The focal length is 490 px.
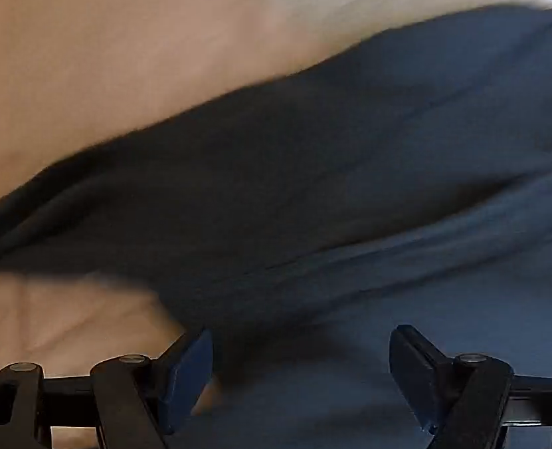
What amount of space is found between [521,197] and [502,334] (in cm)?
8.2

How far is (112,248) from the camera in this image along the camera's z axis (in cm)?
36.7

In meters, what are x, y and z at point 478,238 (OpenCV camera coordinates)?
(0.112, 0.008, 0.259)

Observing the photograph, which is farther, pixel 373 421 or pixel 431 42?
pixel 431 42

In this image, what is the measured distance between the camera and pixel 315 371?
24.9cm

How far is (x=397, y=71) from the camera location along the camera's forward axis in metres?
0.342

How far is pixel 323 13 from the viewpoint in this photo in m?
0.441

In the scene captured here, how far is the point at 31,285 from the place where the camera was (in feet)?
1.254

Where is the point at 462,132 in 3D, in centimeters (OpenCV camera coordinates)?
(11.9, -5.9, 29.6)

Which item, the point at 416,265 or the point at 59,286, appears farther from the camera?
the point at 59,286

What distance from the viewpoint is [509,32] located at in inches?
12.32

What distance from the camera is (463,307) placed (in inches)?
9.60

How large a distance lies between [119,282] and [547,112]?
1.032 ft

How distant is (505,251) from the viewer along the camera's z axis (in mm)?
249

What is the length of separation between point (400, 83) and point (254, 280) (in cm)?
17.3

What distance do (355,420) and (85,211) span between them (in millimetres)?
285

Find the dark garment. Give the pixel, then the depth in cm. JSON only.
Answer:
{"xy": [430, 182], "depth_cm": 28.9}
